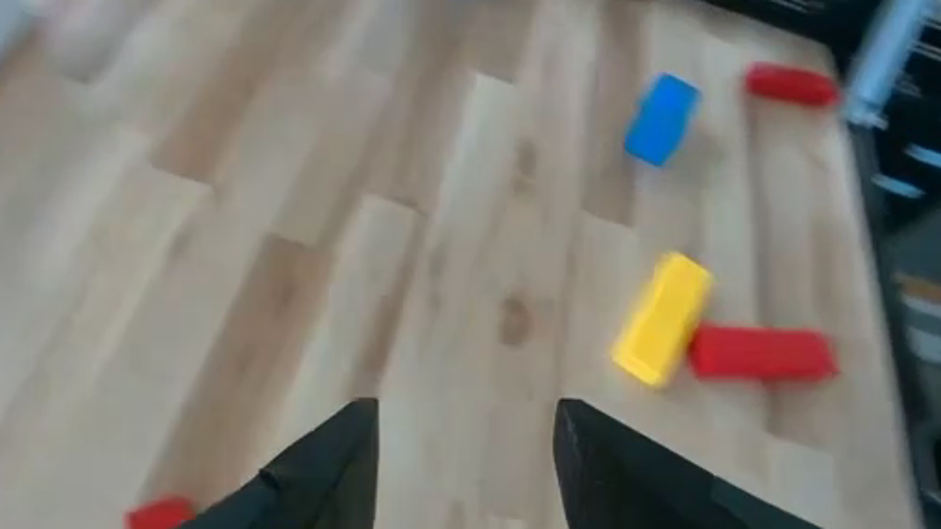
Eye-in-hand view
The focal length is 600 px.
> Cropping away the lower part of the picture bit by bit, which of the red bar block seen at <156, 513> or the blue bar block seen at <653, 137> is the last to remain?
the blue bar block
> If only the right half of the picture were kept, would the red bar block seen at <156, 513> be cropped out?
yes
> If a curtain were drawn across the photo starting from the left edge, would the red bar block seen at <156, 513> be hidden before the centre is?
yes
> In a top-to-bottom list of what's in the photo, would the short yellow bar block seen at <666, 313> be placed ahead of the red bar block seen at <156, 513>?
yes
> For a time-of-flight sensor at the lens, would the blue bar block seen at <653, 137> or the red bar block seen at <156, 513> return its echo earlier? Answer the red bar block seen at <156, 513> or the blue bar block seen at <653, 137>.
the red bar block
